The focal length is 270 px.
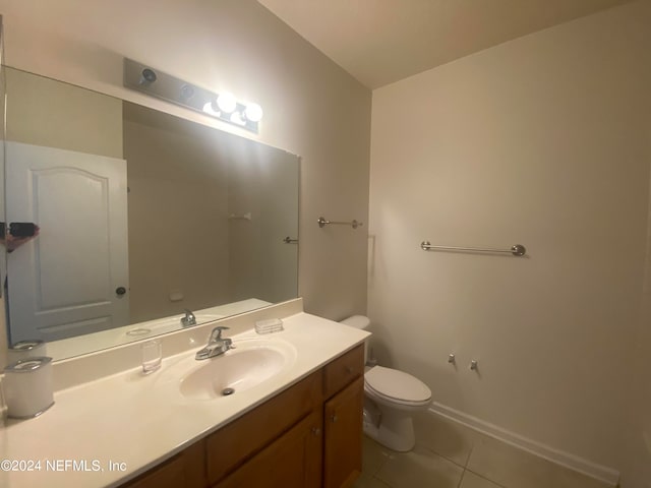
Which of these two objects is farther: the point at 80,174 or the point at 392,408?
the point at 392,408

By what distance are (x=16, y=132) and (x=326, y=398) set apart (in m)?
1.38

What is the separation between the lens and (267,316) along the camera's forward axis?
1.48 metres

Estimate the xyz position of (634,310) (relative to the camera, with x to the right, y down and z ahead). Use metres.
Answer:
(1.59, 0.34, 1.39)

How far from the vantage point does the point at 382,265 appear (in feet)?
7.43

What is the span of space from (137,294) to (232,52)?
1189mm

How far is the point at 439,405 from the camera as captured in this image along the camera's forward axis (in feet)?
6.61

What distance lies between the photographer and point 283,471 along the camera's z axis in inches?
36.9

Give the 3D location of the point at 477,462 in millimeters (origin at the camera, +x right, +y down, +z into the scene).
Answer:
(901, 1293, 1599)

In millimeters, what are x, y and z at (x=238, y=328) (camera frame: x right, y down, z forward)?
(-431, 421, 1338)

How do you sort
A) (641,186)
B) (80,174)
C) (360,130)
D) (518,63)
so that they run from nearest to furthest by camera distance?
1. (80,174)
2. (641,186)
3. (518,63)
4. (360,130)

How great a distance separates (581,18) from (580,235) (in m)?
1.17

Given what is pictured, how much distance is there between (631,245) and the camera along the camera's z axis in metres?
1.39

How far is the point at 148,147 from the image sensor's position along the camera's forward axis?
109 cm

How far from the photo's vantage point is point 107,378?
92 cm

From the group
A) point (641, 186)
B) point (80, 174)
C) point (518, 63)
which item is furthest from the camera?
point (518, 63)

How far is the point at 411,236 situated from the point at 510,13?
1.38 m

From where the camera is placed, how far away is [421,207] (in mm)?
2033

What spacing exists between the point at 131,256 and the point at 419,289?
182cm

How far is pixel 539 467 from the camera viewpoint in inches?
61.9

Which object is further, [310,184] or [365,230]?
[365,230]

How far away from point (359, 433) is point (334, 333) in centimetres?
52
